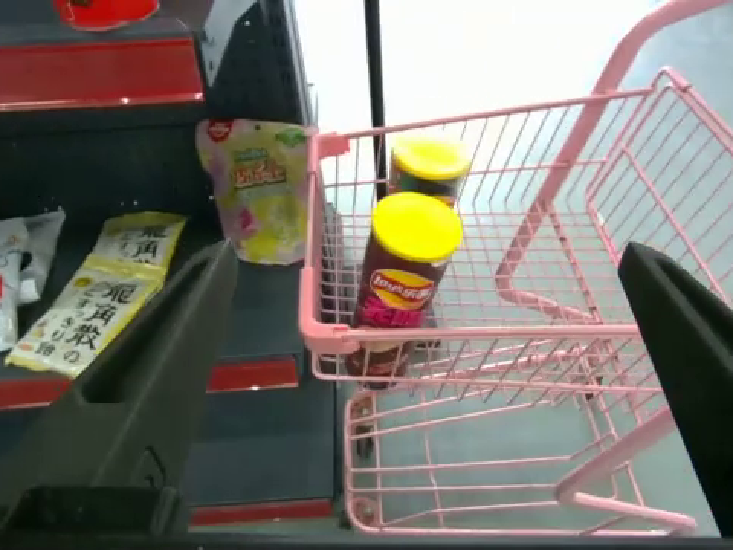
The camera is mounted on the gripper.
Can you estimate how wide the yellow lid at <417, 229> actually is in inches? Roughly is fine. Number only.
3
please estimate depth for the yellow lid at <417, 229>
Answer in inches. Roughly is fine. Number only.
14
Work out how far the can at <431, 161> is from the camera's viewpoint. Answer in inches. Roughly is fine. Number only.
17
